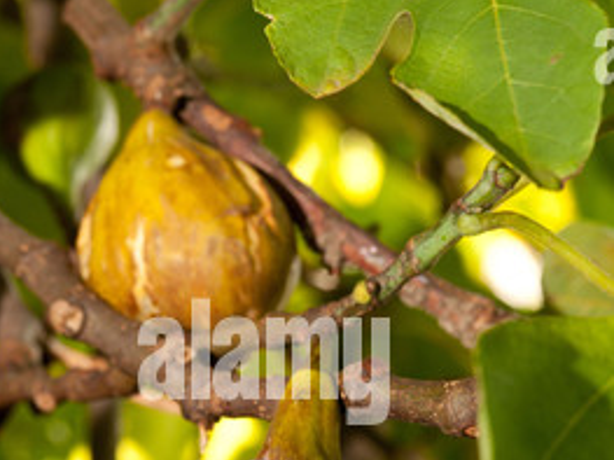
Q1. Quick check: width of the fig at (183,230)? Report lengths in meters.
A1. About 0.044 m.

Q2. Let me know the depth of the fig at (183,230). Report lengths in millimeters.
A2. Depth: 395 mm.

